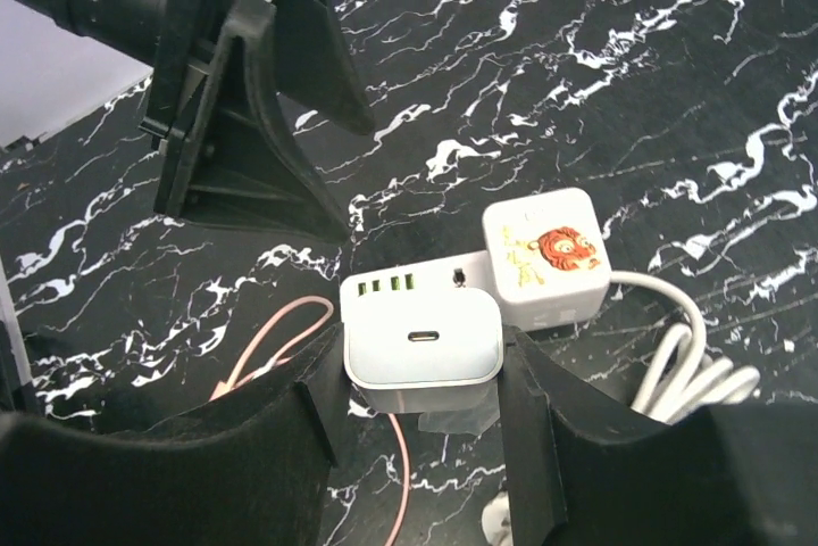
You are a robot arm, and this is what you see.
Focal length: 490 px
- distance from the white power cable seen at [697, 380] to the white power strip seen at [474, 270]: 5.5 inches
